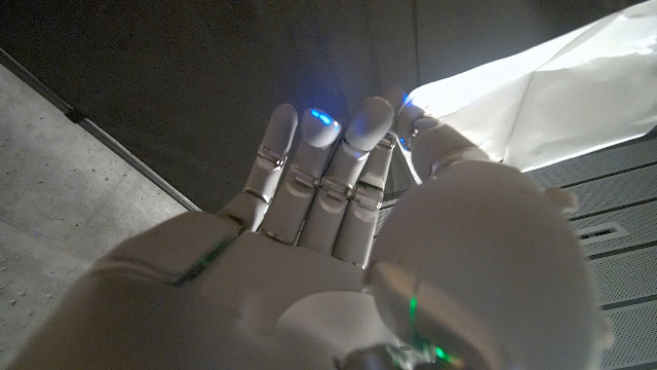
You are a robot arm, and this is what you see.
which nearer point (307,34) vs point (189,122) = point (307,34)
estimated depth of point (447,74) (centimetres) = 51.5
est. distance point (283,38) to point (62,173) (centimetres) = 58.3
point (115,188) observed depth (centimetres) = 63.1
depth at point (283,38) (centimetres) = 44.1
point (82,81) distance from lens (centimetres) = 46.7
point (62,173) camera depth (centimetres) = 52.5
